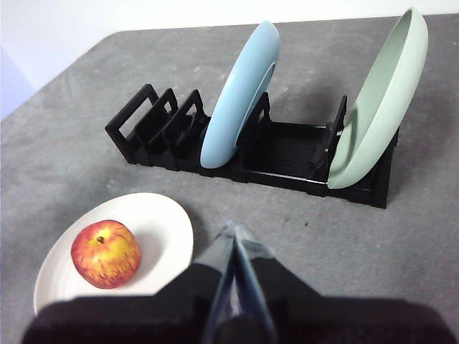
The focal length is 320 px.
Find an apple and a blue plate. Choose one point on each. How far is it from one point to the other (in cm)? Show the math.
Apple: at (105, 250), depth: about 34.6 cm
Blue plate: at (247, 82), depth: about 33.0 cm
Offset in the image plane: about 23.2 cm
Depth offset = 34.6 - 33.0 = 1.6 cm
Straight-line distance = sqrt(offset in the image plane^2 + depth offset^2) = sqrt(23.2^2 + 1.6^2) = 23.3 cm
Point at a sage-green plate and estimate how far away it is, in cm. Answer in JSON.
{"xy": [378, 110], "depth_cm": 25.9}
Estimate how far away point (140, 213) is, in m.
0.445
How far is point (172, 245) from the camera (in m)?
0.401
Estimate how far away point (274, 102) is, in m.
0.565
